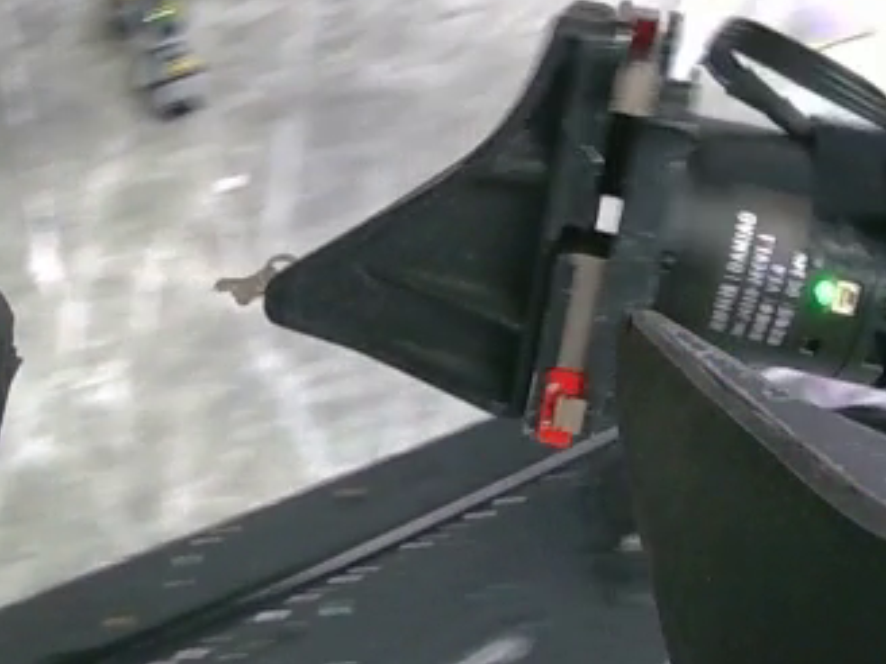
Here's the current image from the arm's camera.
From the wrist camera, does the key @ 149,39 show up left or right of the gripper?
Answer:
left
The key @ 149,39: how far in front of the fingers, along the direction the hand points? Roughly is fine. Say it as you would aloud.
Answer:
twenty-four centimetres
